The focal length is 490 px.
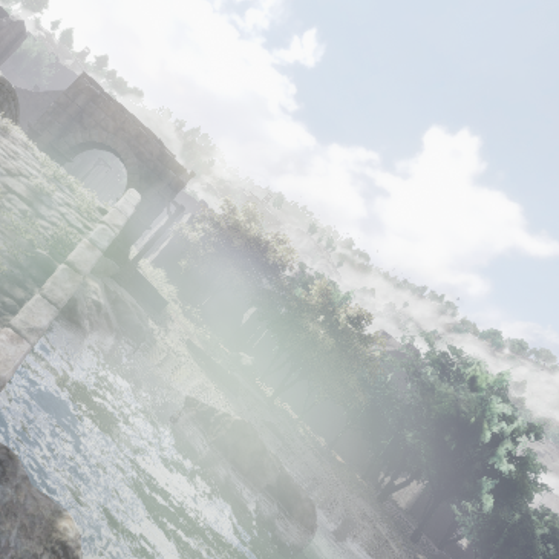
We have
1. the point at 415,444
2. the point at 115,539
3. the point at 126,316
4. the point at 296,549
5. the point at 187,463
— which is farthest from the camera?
the point at 415,444

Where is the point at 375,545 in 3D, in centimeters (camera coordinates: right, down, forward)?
(461, 1333, 2801)

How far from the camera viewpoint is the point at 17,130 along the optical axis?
9688 millimetres

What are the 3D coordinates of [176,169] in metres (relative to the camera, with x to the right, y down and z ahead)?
(-5.38, -5.76, 24.21)

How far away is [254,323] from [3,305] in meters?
39.5

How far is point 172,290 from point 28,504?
109 feet

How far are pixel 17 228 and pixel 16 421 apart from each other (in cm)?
516

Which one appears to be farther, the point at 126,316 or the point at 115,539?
the point at 126,316

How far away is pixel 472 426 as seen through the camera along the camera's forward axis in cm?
3545

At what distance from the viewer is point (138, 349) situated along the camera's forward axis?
20.0 meters

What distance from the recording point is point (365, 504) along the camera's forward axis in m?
32.5

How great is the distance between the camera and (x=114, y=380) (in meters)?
16.8

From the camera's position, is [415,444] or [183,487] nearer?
[183,487]

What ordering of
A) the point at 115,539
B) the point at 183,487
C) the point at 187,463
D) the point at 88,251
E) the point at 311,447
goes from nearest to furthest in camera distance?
the point at 88,251 < the point at 115,539 < the point at 183,487 < the point at 187,463 < the point at 311,447

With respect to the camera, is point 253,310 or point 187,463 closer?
point 187,463

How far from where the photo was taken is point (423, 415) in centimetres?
3569

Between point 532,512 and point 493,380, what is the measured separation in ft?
33.8

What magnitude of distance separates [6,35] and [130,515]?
39984mm

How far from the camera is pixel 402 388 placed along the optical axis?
52.8 meters

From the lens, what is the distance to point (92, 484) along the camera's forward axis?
10.6 m

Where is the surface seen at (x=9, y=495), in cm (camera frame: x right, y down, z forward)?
(-256, 200, 463)

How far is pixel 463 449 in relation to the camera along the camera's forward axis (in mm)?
34759

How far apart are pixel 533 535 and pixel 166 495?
38.6 meters
